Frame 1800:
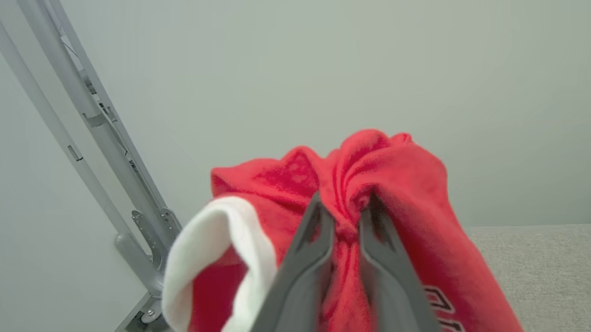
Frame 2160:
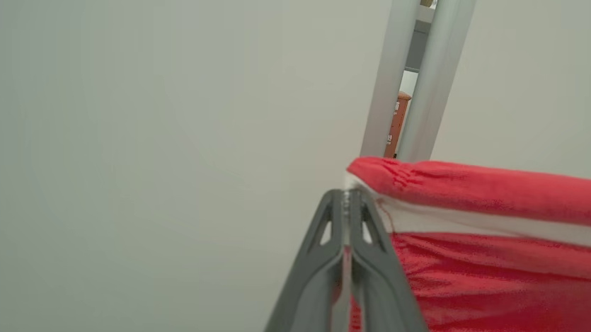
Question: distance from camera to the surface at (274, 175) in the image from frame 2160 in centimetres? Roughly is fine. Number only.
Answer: 41

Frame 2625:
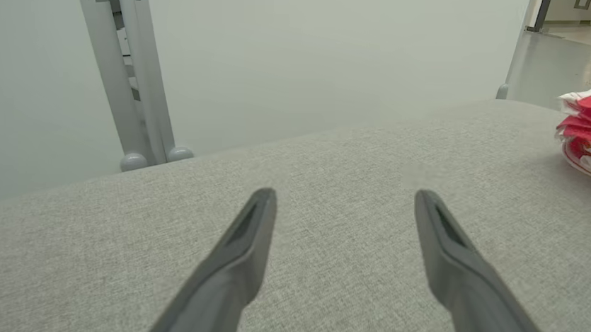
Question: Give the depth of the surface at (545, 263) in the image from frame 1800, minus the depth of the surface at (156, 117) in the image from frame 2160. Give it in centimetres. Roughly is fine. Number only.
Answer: -9

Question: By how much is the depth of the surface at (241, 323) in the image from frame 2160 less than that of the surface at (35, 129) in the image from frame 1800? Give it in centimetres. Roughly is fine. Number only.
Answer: 23

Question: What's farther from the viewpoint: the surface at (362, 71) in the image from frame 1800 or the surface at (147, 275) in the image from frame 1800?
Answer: surface at (147, 275) in the image from frame 1800

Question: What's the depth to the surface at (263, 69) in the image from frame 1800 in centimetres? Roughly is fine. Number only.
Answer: 66

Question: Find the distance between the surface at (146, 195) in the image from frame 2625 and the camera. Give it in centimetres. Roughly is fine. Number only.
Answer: 26

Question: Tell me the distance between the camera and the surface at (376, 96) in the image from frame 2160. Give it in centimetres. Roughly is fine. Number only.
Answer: 38

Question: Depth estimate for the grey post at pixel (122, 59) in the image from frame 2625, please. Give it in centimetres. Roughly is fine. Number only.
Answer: 54

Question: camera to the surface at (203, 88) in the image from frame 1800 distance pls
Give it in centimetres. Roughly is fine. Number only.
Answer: 72

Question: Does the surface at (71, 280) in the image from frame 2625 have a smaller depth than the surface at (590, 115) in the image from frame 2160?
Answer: yes

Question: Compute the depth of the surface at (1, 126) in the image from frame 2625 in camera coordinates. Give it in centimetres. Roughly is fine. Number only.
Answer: 51

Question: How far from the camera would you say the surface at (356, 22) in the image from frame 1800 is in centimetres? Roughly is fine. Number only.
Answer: 57

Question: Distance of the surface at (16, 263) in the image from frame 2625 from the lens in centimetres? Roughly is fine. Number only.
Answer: 20

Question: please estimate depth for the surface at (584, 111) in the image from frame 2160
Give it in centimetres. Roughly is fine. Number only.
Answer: 38

